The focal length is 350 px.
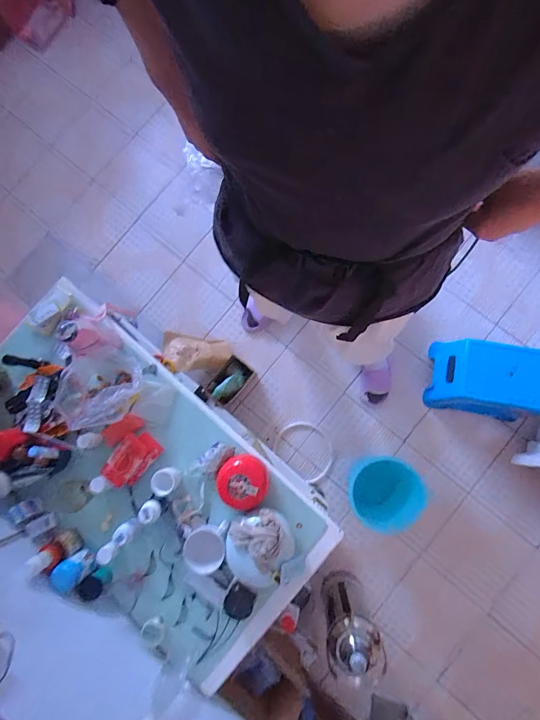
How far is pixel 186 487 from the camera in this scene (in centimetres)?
98.3

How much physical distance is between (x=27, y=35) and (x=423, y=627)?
2871 mm

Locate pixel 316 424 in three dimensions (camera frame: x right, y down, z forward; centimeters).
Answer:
(18.3, 25.2, 137.9)

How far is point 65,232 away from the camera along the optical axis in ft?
4.91

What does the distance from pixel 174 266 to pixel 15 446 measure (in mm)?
897

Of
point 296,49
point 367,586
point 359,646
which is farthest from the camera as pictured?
point 367,586

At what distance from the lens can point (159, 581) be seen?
0.95 m

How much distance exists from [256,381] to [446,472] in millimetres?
804

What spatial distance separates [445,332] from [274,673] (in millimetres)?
1317

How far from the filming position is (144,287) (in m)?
1.52

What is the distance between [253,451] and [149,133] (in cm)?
147.9

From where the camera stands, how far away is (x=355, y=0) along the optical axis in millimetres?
170

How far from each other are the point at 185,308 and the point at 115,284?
12.78 inches

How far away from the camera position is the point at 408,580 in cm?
136.9

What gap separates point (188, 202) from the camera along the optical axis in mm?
1535

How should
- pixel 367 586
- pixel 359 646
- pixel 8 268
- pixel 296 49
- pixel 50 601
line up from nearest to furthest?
1. pixel 296 49
2. pixel 50 601
3. pixel 359 646
4. pixel 367 586
5. pixel 8 268

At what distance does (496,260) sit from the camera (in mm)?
1385

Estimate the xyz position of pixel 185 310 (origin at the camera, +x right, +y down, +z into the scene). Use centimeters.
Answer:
(-35.7, -20.9, 149.9)

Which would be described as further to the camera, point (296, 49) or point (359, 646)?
point (359, 646)

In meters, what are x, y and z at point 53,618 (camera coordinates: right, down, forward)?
(-0.505, 0.602, 0.824)

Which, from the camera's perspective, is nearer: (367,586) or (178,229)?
(367,586)

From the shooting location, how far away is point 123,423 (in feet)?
3.31

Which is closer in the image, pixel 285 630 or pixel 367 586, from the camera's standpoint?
pixel 285 630
